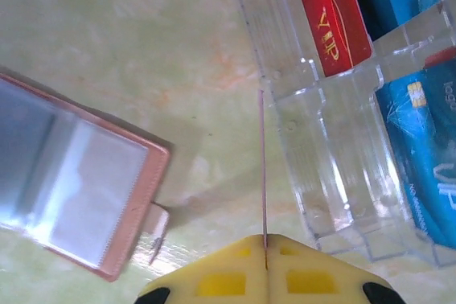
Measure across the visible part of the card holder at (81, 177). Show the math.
Physical size ~ 10.4 cm
Opposite edges: (31, 237), (89, 112)
Size in pixels = sqrt((89 - 31)**2 + (237 - 112)**2) = 138 px
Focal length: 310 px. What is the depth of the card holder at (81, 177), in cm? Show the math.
Distance = focal length * physical size / size in pixels = 310 * 10.4 / 138 = 23.4 cm
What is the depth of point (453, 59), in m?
0.12
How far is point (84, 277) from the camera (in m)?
0.23
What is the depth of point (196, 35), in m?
0.23
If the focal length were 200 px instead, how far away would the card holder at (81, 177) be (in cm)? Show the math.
Distance = focal length * physical size / size in pixels = 200 * 10.4 / 138 = 15.1 cm
